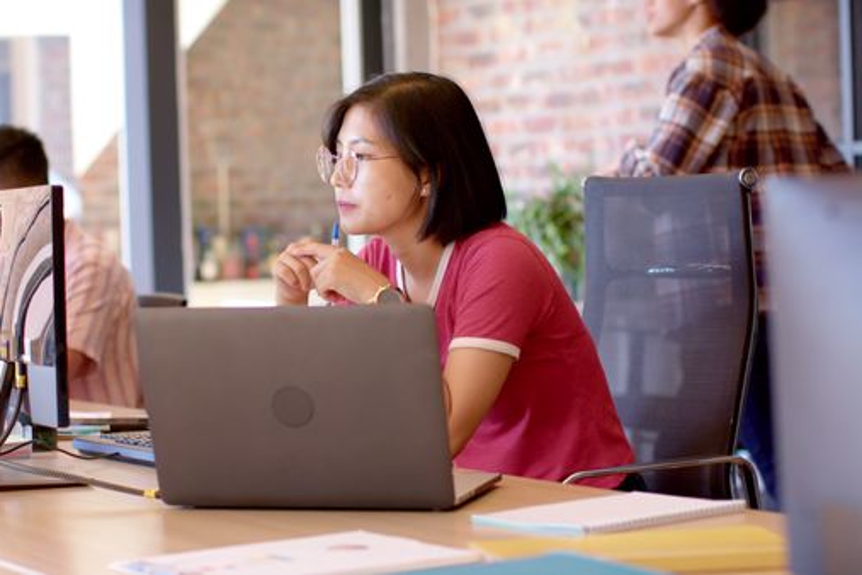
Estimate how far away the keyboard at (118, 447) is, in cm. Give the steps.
Edges: (73, 447), (153, 447)
Physical size ≈ 11.3 cm
Size in the image = 153 - 73 = 80 px
Focal length ≈ 1600 px
Distance = focal length * physical size / size in the image = 1600 * 11.3 / 80 = 226.0 cm
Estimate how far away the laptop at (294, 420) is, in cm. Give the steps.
Edges: (158, 483), (498, 476)
Physical size ≈ 37.1 cm
Size in the image = sqrt((498 - 158)^2 + (483 - 476)^2) = 340 px
Distance = focal length * physical size / size in the image = 1600 * 37.1 / 340 = 174.6 cm
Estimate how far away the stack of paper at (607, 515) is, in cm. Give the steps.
Edges: (501, 529), (742, 500)
Physical size ≈ 25.2 cm
Size in the image = sqrt((742 - 501)^2 + (529 - 500)^2) = 243 px
Distance = focal length * physical size / size in the image = 1600 * 25.2 / 243 = 165.9 cm
